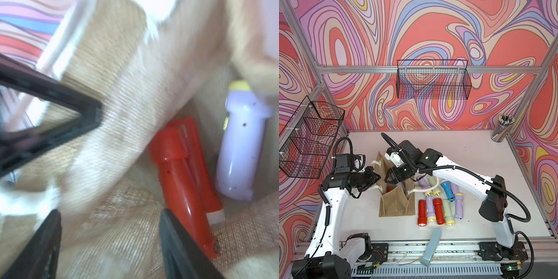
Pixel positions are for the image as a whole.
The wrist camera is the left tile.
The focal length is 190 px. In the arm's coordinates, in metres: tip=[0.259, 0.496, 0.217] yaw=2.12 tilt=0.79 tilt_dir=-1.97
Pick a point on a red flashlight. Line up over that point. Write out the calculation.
Red flashlight: at (186, 177)
Going straight down, the gripper lands at: (173, 179)
Offset right in the image ~ 0.012 m
Offset up in the image ~ 0.002 m
Image right, in the arm's axes = (cos(yaw), sin(yaw)) = (cos(2.12), sin(2.12)) = (-0.522, 0.853)
Image up, in the arm's axes = (-sin(yaw), cos(yaw)) = (-0.853, -0.522)
Move = offset right * image right + offset up * image up = 0.012 * (-0.522, 0.853) + 0.002 * (-0.853, -0.522) = (-0.008, 0.009) m
New position = tip + move = (0.259, 0.496) + (-0.008, 0.009) = (0.251, 0.505) m
Distance to move = sqrt((-0.008)**2 + 0.009**2) = 0.012 m
Lined up before moving (within 0.02 m)? 0.012 < 0.02, so yes
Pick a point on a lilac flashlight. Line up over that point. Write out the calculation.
Lilac flashlight: at (239, 147)
Going straight down, the gripper lands at: (173, 179)
Offset right in the image ~ 0.064 m
Offset up in the image ~ 0.031 m
Image right, in the arm's axes = (cos(yaw), sin(yaw)) = (cos(2.12), sin(2.12)) = (-0.522, 0.853)
Image up, in the arm's axes = (-sin(yaw), cos(yaw)) = (-0.853, -0.522)
Move = offset right * image right + offset up * image up = 0.064 * (-0.522, 0.853) + 0.031 * (-0.853, -0.522) = (-0.060, 0.038) m
New position = tip + move = (0.259, 0.496) + (-0.060, 0.038) = (0.199, 0.534) m
Distance to move = sqrt((-0.060)**2 + 0.038**2) = 0.071 m
Lined up before moving (within 0.02 m)? 0.071 >= 0.02, so no
